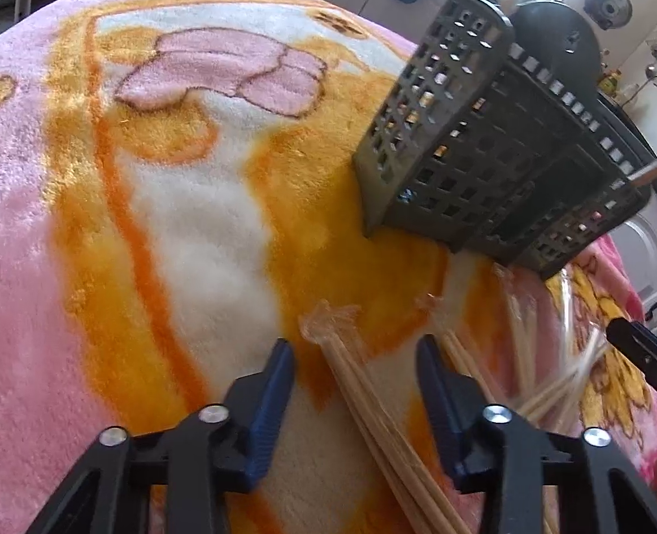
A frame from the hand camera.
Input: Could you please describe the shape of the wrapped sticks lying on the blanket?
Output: Long, thin and straight
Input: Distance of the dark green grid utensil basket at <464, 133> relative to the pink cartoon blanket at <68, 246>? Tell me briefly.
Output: ~16.4 cm
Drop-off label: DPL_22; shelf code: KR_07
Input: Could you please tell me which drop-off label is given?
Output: The drop-off label given is DPL_22.
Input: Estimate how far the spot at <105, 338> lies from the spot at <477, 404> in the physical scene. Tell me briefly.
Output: It's about 11.5 cm.
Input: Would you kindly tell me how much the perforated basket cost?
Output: Sorry, the photo can't show that.
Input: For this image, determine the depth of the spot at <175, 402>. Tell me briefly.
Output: The camera is 9.7 cm from the spot at <175, 402>.
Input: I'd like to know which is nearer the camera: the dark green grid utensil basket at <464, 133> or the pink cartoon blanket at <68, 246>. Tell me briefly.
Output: The pink cartoon blanket is in front.
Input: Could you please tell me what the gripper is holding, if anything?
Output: The gripper doesn't appear to be holding anything, as its jaws are open.
